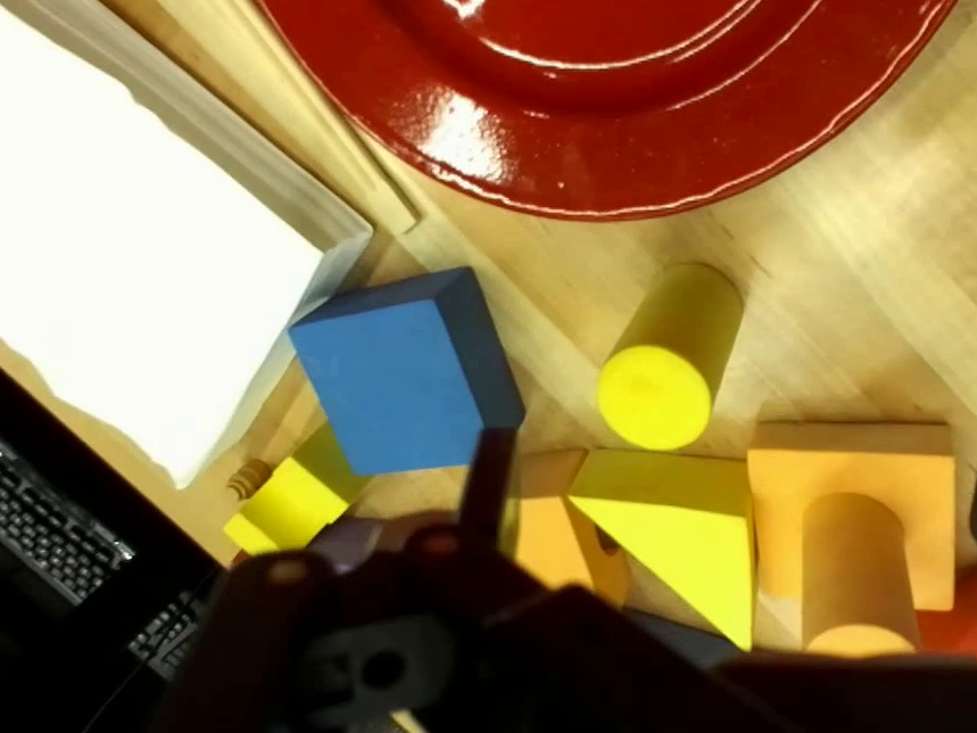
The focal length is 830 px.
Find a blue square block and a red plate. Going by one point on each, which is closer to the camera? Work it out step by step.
Blue square block: pixel (396, 344), depth ≈ 33.4 cm
Red plate: pixel (598, 88), depth ≈ 29.5 cm
Depths: 29.5 < 33.4
Answer: red plate
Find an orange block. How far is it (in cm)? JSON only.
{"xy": [563, 552], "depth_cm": 35.9}
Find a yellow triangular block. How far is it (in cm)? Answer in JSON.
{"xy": [669, 501], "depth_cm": 33.6}
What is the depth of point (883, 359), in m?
0.318
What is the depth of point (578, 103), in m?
0.296
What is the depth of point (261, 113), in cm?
34.7
